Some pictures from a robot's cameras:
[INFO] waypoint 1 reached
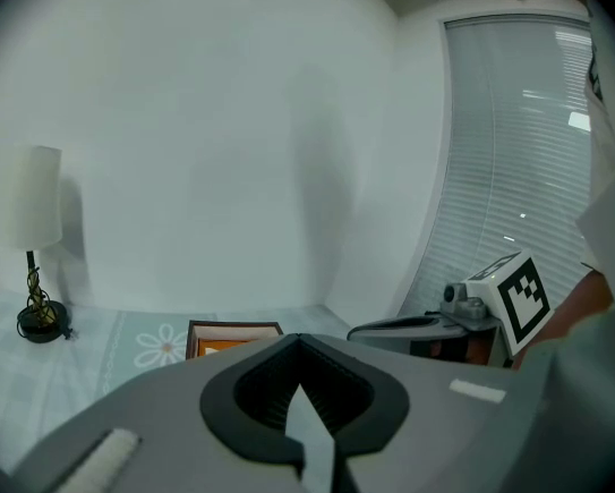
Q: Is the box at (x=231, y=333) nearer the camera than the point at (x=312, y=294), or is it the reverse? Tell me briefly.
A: The box at (x=231, y=333), I think.
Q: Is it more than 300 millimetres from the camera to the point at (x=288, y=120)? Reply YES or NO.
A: YES
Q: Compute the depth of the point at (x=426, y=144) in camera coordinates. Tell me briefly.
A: Approximately 501 millimetres.
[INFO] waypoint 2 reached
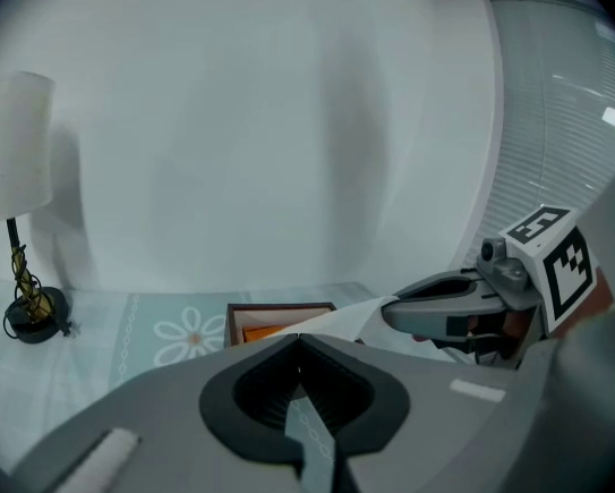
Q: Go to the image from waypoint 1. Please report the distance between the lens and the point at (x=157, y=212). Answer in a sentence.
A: The camera is 317 millimetres from the point at (x=157, y=212).
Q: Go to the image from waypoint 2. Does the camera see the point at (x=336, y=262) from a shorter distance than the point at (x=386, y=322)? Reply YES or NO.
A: NO
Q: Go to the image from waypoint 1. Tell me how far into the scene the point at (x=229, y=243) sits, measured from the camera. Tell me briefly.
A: Roughly 443 millimetres from the viewpoint.
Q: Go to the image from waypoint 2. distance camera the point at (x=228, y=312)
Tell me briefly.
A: Around 221 millimetres.
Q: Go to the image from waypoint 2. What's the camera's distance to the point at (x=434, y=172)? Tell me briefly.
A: Close to 484 millimetres.
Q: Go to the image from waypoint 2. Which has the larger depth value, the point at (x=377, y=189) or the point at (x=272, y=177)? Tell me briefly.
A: Farther: the point at (x=377, y=189)
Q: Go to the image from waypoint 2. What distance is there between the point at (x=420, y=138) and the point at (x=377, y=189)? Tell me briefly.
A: Estimated: 275 millimetres.
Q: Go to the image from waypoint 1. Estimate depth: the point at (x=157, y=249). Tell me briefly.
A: Roughly 335 millimetres.
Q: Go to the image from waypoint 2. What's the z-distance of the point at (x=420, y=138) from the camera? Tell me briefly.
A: Depth: 509 millimetres.
